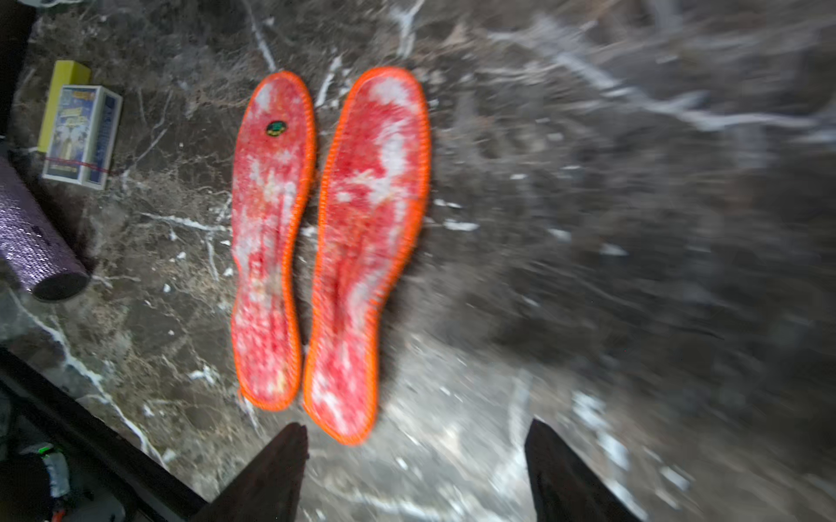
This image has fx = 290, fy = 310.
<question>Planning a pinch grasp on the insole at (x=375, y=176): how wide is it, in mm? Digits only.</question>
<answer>60</answer>
